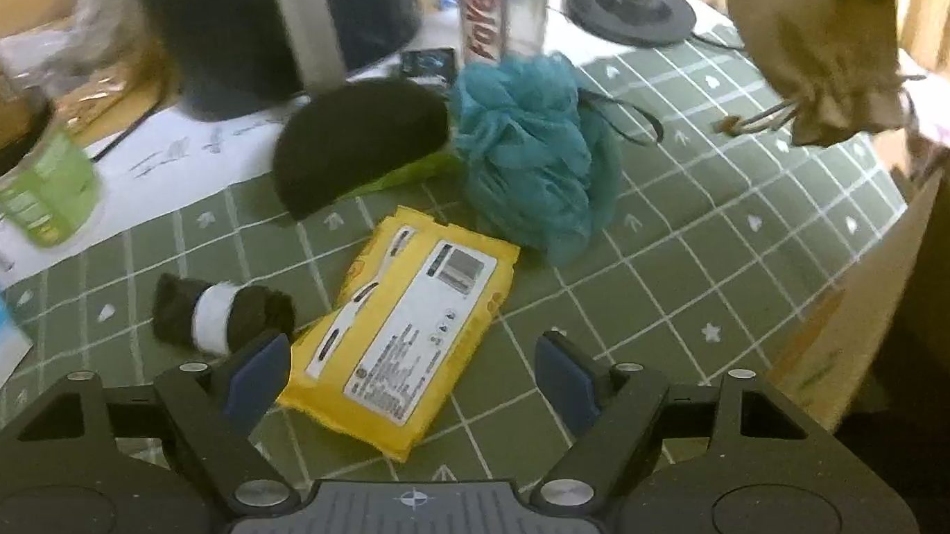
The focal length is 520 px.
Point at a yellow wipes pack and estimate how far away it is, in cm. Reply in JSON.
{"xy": [410, 335], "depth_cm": 26.2}
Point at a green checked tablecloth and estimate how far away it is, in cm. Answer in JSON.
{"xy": [695, 245], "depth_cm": 31.6}
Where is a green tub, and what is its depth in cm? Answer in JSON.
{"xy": [46, 182], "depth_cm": 32.6}
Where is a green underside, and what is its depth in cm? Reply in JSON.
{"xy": [417, 170], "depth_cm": 36.0}
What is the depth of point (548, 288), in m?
0.311
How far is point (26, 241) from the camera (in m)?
0.379
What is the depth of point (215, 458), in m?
0.063
